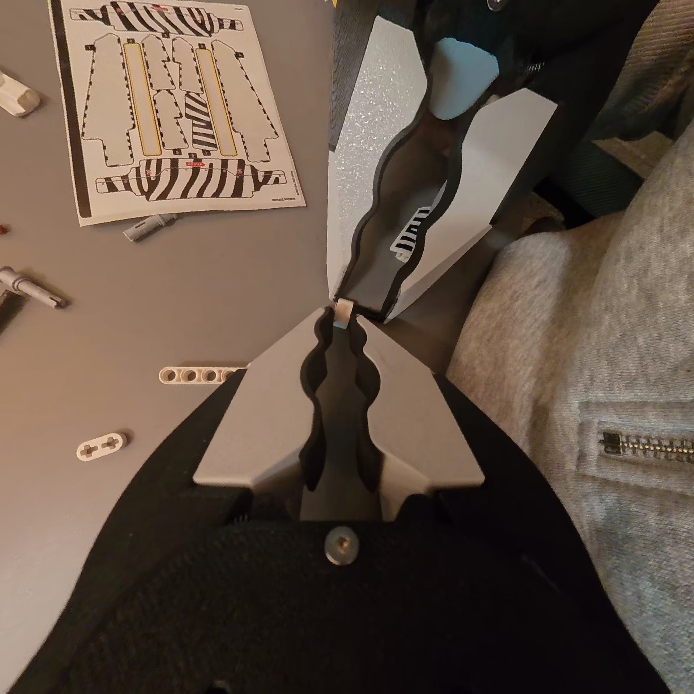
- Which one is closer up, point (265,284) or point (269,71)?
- point (265,284)
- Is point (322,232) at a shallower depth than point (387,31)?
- no
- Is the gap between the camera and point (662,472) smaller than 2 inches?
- no
